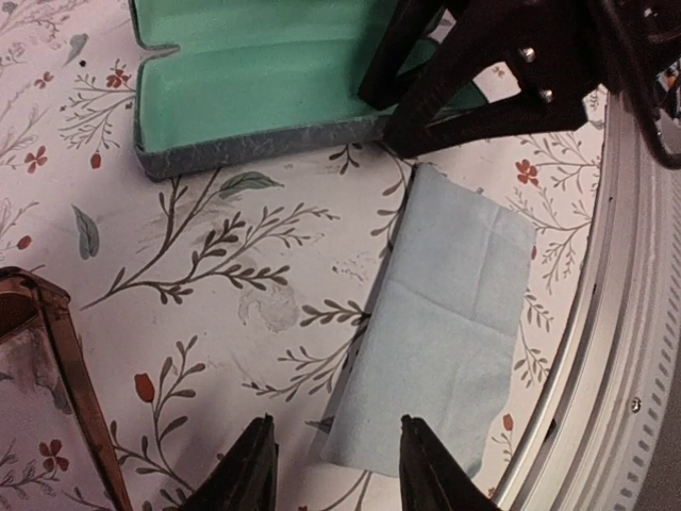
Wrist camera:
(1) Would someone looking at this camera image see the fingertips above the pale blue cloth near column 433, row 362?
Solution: No
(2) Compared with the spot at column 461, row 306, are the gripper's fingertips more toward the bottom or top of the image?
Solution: Bottom
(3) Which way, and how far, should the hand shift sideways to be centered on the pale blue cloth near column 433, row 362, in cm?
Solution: Right 4.0 centimeters
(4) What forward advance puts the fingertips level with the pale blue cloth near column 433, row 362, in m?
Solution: 0.047 meters
